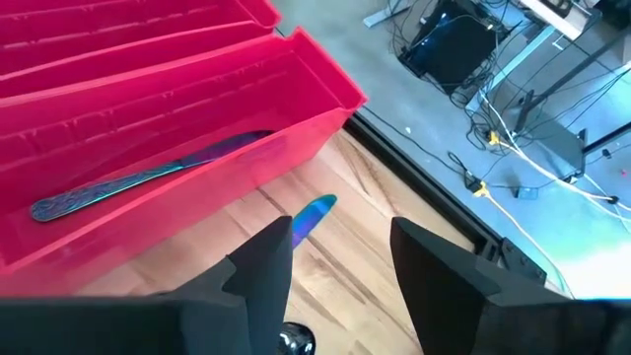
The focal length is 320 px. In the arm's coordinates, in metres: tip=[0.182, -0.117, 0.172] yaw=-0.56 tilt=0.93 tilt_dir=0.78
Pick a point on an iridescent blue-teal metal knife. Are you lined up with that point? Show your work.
Iridescent blue-teal metal knife: at (55, 206)
Where the gripper would land if it went straight down: (259, 310)
Error right in the picture ~ -0.171 m
Error up in the picture ~ 0.067 m
Picture right, in the arm's axes = (cos(yaw), sin(yaw)) = (cos(-0.56), sin(-0.56)) = (0.847, -0.531)
Picture up, in the arm's axes = (-sin(yaw), cos(yaw)) = (0.531, 0.847)
Move = error right * picture right + error up * picture up = -0.171 * (0.847, -0.531) + 0.067 * (0.531, 0.847) = (-0.109, 0.148) m
Goal = tip + move = (0.182, -0.117) + (-0.109, 0.148) = (0.073, 0.031) m
Distance to move = sqrt((-0.109)**2 + 0.148**2) = 0.184 m
Lined up (within 0.02 m)? 0.184 >= 0.02, so no
